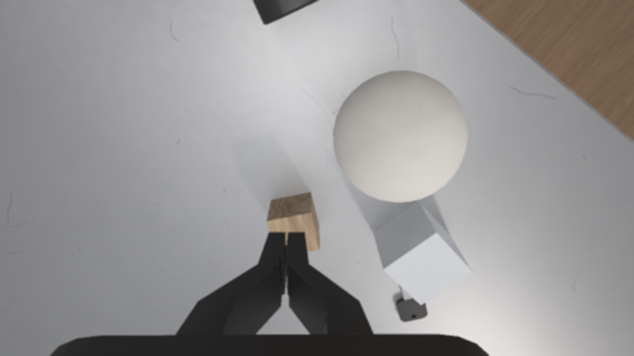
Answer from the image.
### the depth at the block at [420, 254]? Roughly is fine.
0.21m.

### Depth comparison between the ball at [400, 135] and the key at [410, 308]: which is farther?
The key.

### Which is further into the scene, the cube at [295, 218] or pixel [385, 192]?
The cube at [295, 218].

